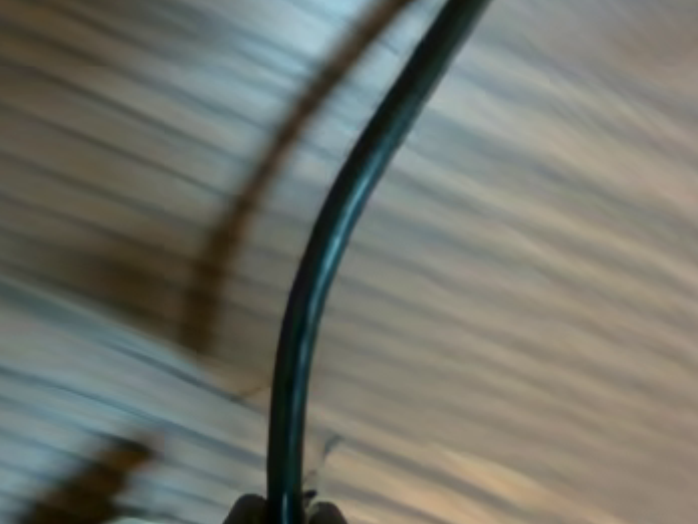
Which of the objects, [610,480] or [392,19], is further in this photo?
[610,480]

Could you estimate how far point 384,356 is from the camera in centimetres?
11.3

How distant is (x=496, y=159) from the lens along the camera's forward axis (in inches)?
4.15

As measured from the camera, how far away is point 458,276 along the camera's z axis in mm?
111

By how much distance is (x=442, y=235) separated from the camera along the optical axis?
4.24 inches

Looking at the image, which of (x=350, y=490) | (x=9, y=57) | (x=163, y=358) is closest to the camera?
(x=9, y=57)

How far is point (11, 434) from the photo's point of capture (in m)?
0.098

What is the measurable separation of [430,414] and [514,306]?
2.5 cm

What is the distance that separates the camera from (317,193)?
98 mm

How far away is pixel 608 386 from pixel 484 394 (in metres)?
0.027

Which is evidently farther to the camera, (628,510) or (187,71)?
(628,510)

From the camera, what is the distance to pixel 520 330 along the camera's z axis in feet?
0.393

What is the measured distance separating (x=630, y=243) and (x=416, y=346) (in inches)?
1.67

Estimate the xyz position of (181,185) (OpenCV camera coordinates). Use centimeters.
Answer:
(-2.4, -1.1, 9.2)

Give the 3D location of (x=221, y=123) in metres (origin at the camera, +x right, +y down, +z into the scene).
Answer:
(-0.018, -0.019, 0.090)

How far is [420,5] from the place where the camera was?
0.093 metres

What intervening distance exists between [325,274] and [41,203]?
4.2 centimetres

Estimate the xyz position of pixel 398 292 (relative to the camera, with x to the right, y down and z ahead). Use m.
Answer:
(0.008, 0.005, 0.109)

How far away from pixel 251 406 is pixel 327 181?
0.132 feet

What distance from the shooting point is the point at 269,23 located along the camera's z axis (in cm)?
8.8

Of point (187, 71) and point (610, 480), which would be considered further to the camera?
point (610, 480)

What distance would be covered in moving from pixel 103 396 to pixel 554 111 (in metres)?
0.084

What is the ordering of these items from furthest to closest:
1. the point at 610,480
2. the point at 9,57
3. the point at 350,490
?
the point at 610,480 → the point at 350,490 → the point at 9,57
